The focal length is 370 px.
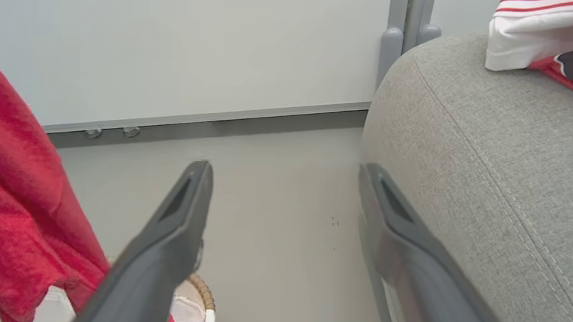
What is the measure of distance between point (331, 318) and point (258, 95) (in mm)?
466

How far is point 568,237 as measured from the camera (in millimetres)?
214

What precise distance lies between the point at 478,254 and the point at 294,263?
0.392m

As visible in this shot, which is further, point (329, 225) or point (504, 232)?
point (329, 225)

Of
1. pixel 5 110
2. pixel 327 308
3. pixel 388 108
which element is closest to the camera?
pixel 5 110

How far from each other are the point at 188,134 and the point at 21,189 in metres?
0.697

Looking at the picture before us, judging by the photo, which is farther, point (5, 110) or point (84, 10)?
point (84, 10)

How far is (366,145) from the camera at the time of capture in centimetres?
49.3

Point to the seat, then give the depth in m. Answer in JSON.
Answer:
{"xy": [541, 188], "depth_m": 0.241}

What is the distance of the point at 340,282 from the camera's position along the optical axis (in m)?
0.579

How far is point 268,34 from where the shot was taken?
700 mm

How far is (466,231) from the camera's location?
0.265 meters

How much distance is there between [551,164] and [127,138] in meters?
0.877

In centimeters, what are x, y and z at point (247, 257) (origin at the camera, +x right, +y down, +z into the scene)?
(-6.8, 16.6, 62.5)

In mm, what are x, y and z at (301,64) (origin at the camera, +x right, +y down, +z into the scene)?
(31, -194, 741)

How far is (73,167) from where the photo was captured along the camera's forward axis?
2.717 ft

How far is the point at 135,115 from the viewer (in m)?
0.804

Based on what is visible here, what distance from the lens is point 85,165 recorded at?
0.833 m
